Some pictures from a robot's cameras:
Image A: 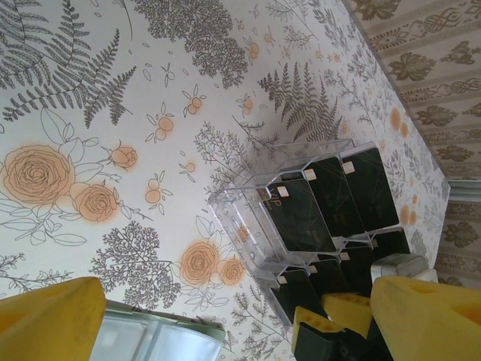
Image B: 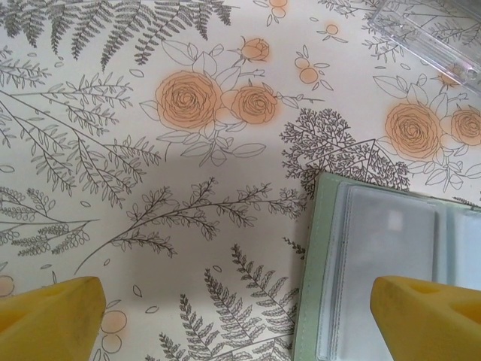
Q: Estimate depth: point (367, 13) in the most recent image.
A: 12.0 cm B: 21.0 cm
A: B
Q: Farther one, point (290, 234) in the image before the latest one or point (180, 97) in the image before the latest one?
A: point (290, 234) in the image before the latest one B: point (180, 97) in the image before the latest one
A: A
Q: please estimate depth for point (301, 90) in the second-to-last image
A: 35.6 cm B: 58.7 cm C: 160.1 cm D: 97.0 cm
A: A
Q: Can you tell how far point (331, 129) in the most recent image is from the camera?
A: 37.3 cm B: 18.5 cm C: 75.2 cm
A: B
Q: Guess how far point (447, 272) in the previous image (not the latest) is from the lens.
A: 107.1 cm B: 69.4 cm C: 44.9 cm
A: B
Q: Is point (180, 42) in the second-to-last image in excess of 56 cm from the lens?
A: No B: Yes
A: A
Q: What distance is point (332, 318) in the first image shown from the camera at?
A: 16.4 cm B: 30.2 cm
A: B
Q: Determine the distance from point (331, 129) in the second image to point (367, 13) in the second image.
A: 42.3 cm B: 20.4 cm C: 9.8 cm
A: C
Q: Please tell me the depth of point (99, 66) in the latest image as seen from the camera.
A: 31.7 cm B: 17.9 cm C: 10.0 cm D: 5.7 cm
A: B
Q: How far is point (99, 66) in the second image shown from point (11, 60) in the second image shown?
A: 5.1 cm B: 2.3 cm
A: A
